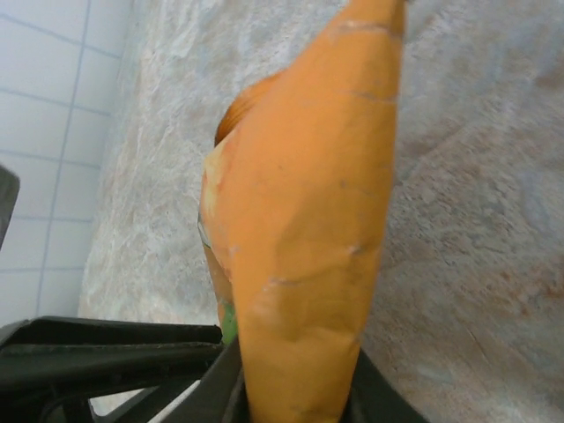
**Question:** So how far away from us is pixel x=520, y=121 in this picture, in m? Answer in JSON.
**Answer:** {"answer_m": 0.104}

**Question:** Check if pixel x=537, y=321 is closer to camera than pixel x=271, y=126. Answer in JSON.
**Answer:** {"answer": false}

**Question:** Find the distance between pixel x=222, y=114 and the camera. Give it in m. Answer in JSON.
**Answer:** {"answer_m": 0.218}

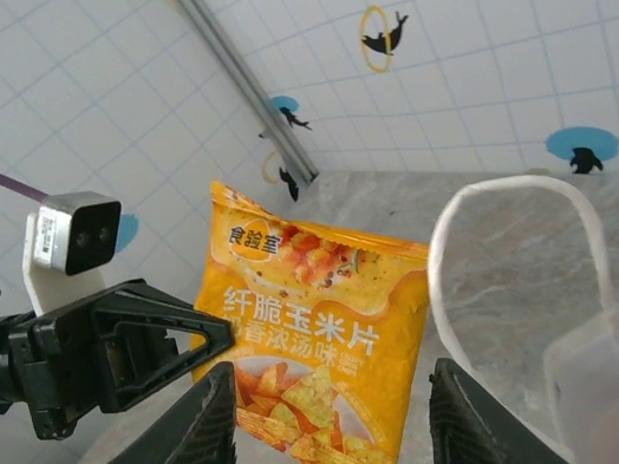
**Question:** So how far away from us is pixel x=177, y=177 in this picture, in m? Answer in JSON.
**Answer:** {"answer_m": 0.857}

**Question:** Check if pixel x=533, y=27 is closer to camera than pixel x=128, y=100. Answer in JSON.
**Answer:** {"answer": true}

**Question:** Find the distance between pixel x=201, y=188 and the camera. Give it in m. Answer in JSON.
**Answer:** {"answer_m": 0.889}

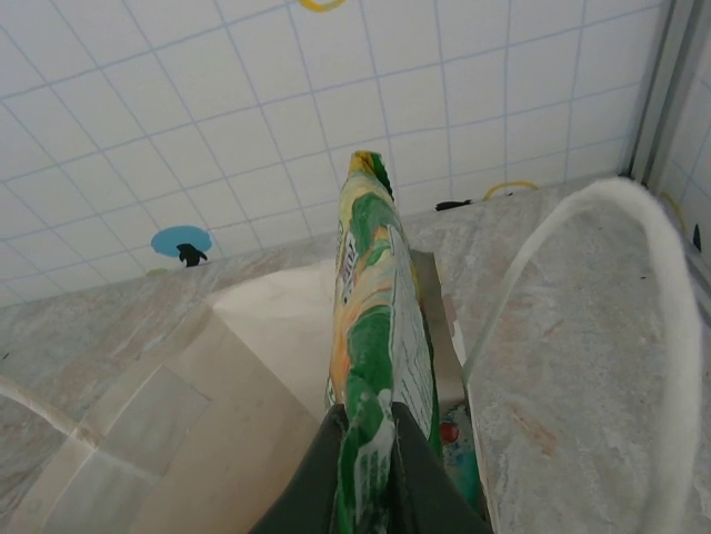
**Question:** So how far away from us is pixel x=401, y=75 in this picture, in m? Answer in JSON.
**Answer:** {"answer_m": 0.474}

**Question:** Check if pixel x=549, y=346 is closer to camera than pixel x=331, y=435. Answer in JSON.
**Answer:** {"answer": false}

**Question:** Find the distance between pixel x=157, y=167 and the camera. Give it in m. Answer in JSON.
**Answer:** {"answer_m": 0.541}

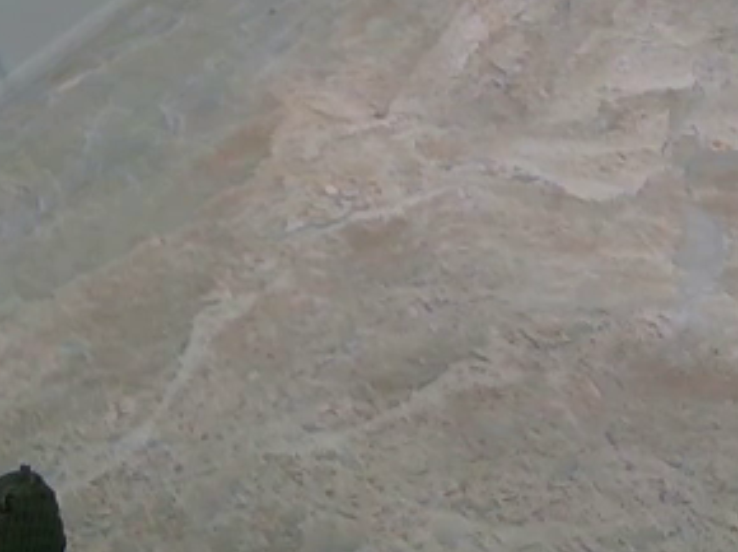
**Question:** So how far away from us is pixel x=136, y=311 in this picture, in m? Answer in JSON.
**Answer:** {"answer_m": 0.217}

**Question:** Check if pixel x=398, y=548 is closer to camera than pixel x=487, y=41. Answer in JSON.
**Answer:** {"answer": true}

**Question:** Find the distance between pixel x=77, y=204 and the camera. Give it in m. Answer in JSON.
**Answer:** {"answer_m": 0.242}

